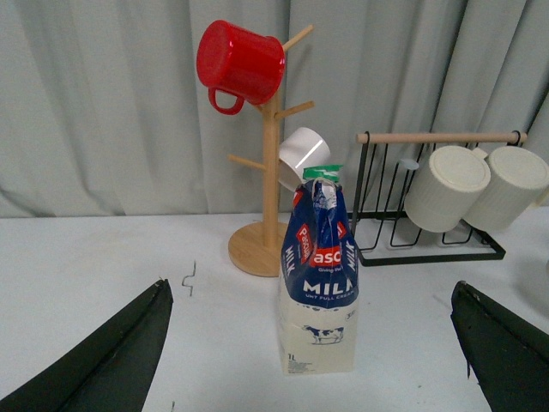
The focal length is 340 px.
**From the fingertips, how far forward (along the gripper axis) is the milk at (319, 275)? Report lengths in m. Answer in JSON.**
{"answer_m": 0.131}

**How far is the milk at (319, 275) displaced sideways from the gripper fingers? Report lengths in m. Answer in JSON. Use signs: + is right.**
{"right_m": 0.026}

